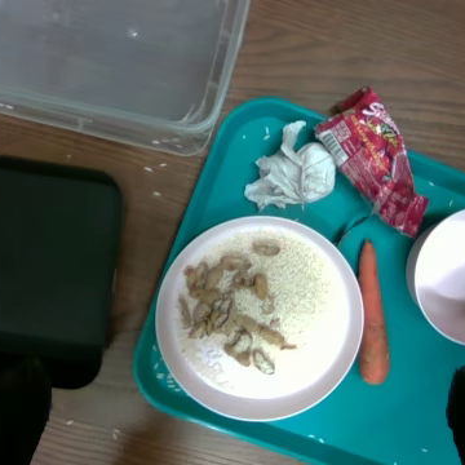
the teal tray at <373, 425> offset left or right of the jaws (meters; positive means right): +0.120
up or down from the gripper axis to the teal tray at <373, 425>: down
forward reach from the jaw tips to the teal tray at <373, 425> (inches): 8.4
